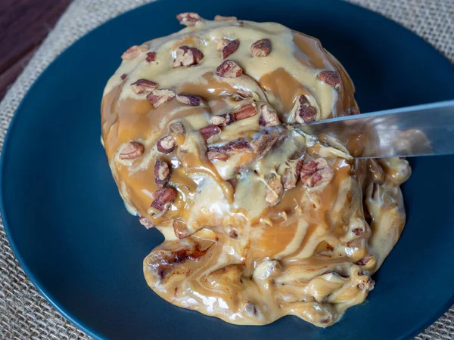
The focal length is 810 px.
In this photo, does pixel (399, 236) lie less than 70 cm from the point the shot was taken from?

yes

How far back from the lens is the knife blade? A rough figure will do.

34 cm

Is pixel (73, 248) more than 86 cm from where the picture was taken?

no

